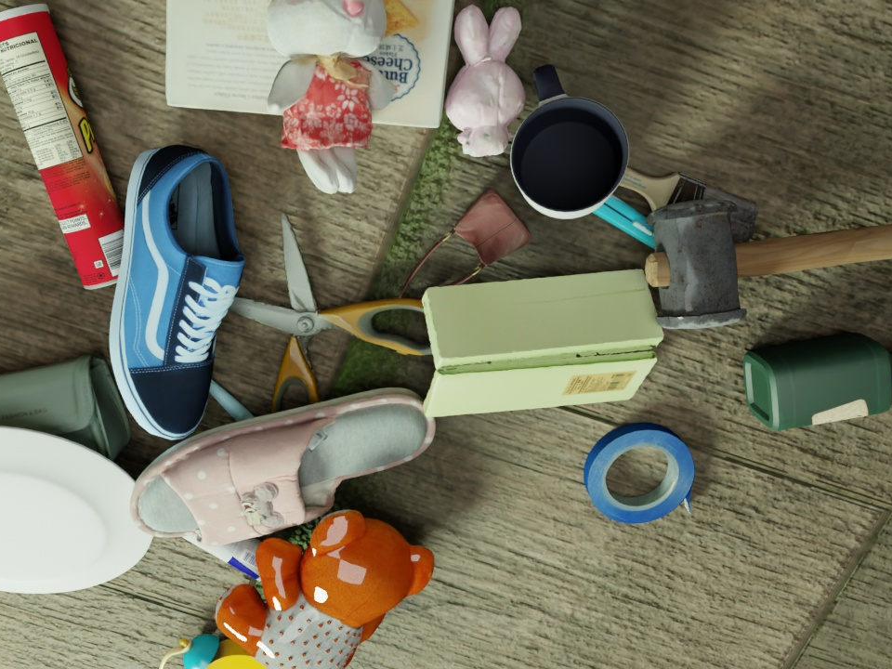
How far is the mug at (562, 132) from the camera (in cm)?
62.8
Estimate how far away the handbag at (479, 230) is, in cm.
70.3
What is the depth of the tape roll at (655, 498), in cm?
75.9
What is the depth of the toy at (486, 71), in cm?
64.6
